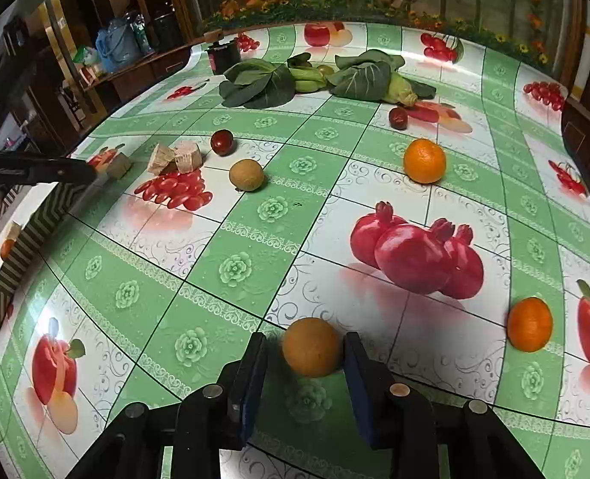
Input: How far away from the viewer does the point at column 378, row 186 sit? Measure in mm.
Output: About 183 mm from the camera.
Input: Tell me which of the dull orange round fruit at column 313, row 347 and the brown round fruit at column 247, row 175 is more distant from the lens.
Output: The brown round fruit is deeper.
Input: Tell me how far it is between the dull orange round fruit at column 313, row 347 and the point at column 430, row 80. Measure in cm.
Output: I'd say 41 cm.
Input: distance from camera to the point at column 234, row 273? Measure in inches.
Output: Estimated at 6 in.
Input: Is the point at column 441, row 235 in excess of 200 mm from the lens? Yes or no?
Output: no
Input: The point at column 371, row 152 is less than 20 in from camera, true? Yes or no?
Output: yes
